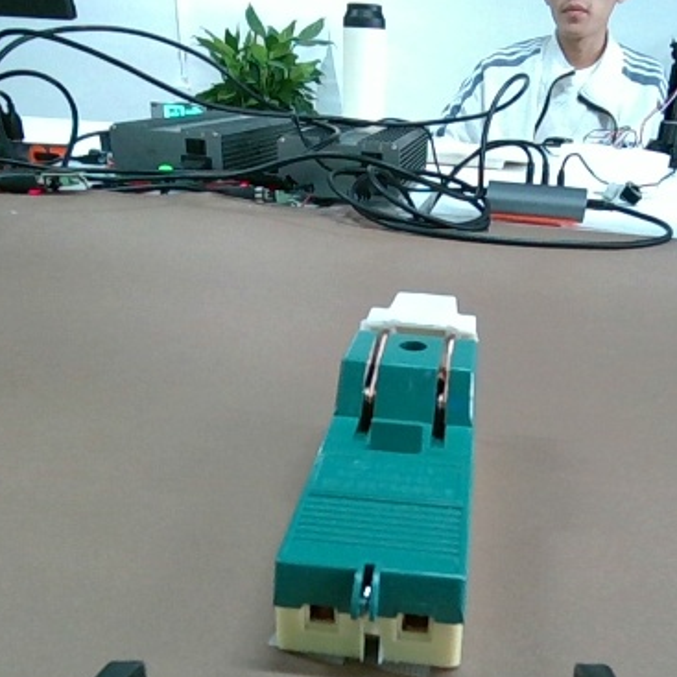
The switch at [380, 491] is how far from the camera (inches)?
Its depth is about 7 in.
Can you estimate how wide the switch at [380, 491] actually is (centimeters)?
About 4 cm, judging by the image.
